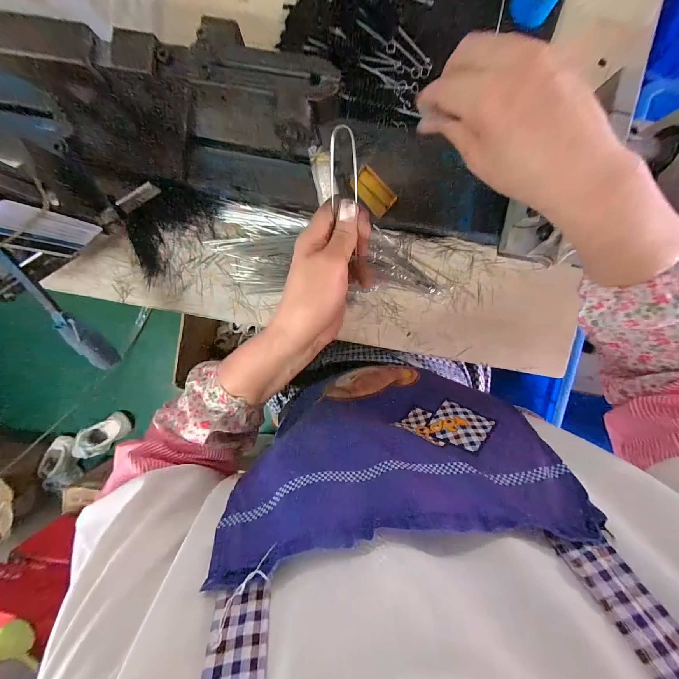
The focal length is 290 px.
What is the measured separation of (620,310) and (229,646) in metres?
0.31

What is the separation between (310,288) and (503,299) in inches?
12.02

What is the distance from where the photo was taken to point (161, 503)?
214 mm

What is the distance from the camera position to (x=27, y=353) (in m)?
1.07

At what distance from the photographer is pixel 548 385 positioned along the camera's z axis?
19.53 inches

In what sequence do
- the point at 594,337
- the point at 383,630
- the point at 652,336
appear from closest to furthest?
the point at 383,630 < the point at 652,336 < the point at 594,337

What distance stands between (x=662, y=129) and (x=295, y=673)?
1.430ft

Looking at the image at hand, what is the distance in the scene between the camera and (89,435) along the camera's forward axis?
1.12 meters

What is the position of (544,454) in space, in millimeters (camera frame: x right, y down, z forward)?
(145, 81, 203)

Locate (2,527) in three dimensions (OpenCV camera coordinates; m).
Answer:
(-1.121, 0.624, 0.956)

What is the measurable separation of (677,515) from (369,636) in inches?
7.11

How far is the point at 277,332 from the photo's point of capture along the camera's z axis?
0.23m

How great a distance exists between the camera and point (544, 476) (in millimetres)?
186

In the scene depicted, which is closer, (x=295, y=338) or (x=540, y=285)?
(x=295, y=338)

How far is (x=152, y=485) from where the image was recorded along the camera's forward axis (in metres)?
0.22

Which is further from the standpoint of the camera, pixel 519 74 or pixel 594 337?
pixel 594 337

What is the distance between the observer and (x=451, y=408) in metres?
0.25

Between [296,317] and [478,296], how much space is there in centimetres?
28.9

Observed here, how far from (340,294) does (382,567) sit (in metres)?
0.17

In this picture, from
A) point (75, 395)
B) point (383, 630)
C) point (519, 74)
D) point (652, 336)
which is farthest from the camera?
point (75, 395)

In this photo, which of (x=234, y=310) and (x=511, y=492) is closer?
(x=511, y=492)

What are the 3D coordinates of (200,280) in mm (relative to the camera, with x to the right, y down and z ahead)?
(-192, -81, 398)

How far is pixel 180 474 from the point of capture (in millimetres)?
236
